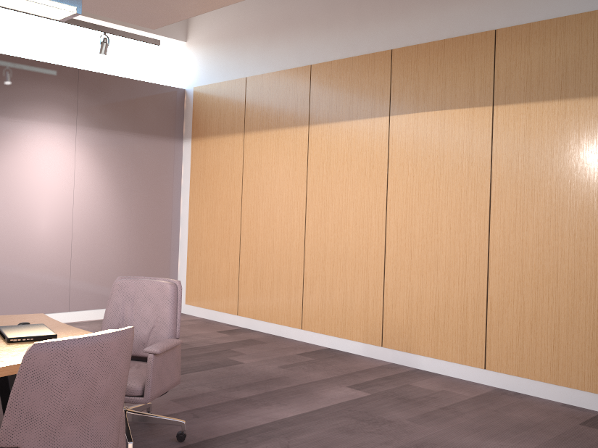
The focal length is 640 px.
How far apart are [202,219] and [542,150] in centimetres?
452

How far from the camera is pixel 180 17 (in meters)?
5.58

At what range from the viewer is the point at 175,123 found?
28.2ft

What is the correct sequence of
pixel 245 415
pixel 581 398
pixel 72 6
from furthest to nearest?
1. pixel 581 398
2. pixel 245 415
3. pixel 72 6

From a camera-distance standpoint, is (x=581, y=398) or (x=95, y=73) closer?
(x=581, y=398)

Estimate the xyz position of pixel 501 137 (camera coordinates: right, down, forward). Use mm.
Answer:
(1717, -735, 5475)

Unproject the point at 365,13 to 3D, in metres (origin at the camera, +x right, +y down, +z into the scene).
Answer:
(0.68, -2.15, 6.52)

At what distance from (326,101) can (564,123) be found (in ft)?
8.41

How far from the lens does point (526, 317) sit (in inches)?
209

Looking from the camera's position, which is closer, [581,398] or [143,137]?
[581,398]

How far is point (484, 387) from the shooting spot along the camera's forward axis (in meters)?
5.49

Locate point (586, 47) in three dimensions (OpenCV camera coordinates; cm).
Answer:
(222, -137, 500)

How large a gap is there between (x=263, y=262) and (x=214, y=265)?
91 centimetres

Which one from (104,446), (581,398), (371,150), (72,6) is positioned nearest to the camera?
(104,446)

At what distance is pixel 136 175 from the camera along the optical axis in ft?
26.9

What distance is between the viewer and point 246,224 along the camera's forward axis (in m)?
7.74

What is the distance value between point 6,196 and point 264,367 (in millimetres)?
3548

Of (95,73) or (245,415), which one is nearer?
(245,415)

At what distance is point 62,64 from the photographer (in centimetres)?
776

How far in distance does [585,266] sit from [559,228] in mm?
346

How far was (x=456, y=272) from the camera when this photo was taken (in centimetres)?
577

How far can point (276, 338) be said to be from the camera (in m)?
7.17

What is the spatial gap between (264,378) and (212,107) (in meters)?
4.06
